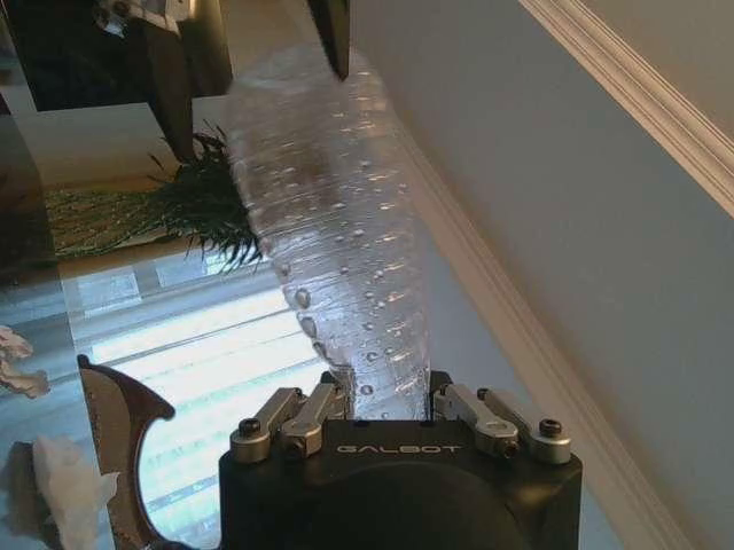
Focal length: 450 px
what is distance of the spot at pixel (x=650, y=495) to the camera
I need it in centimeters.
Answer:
Looks like 165.9 centimeters.
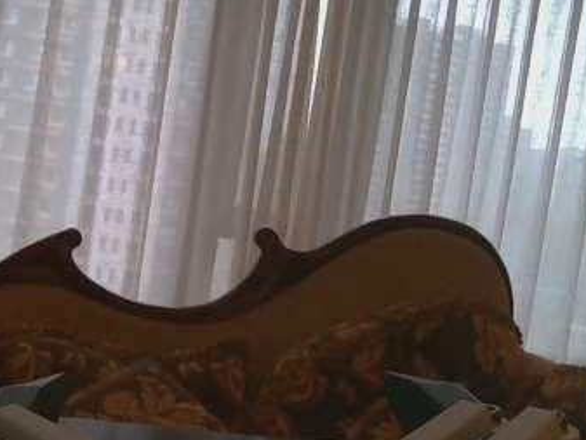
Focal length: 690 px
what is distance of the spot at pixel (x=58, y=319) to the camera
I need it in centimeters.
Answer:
Looks like 171.8 centimeters.
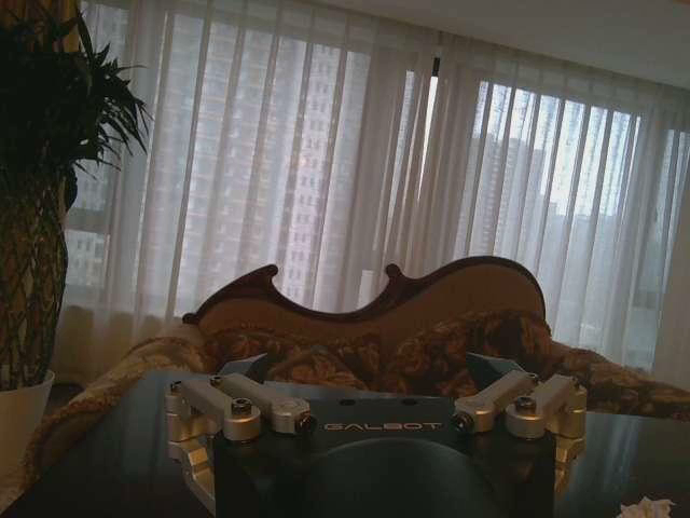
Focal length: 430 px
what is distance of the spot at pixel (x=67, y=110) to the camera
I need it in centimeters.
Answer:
Looks like 154.4 centimeters.
